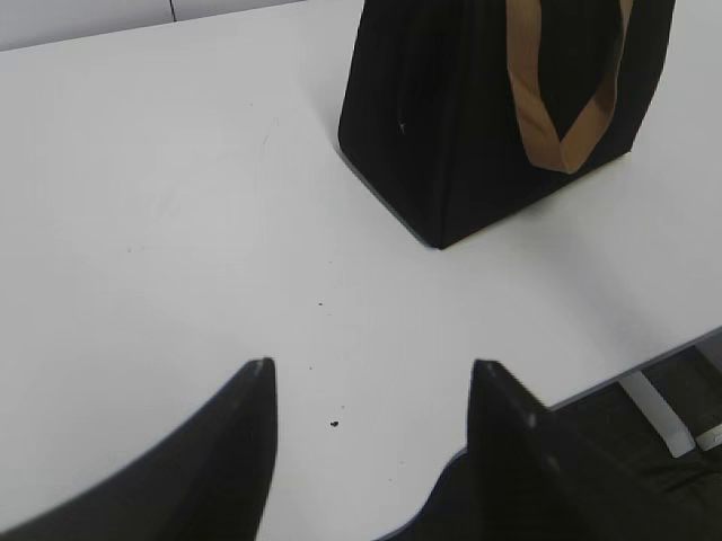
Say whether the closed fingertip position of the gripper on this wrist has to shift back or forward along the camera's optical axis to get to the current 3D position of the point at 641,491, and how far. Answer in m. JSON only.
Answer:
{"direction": "back", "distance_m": 0.048}

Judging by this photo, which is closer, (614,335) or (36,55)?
(614,335)

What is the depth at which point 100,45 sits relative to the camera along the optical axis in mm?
577

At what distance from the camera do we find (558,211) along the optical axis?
1.537ft

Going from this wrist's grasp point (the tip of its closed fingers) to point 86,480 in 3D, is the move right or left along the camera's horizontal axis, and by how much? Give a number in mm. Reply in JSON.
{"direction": "left", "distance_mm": 150}

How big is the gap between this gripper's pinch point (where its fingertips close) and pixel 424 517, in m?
0.213

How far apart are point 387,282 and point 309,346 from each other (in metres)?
0.077

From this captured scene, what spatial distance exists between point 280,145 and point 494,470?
427mm

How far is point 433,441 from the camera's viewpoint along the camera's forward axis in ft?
1.081

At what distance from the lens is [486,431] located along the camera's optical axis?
0.102 m

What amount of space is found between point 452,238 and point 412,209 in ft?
0.125

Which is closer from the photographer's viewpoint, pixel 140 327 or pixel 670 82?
pixel 140 327

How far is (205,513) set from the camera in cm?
7.3

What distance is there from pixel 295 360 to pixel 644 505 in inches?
11.79

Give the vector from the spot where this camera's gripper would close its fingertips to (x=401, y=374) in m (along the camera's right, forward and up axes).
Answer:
(0.021, 0.235, -0.045)

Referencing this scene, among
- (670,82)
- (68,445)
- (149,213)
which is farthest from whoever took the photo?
(670,82)

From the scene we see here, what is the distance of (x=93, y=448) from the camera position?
30.9 centimetres

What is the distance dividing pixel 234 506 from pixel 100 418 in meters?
0.270

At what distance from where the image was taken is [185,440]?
8.4 cm

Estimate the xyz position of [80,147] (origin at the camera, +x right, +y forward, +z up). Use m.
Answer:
(-0.240, 0.471, 0.091)

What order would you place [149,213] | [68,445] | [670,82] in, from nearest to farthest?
[68,445], [149,213], [670,82]

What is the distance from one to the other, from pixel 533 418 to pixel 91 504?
0.213 feet

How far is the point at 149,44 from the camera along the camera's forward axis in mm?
584

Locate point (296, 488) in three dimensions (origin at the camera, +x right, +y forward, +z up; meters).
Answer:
(-0.038, 0.307, -0.129)

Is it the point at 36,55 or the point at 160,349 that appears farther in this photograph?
the point at 36,55

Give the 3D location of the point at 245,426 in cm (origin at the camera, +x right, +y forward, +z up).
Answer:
(-2.0, 9.3, -2.9)

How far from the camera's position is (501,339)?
1.247 feet
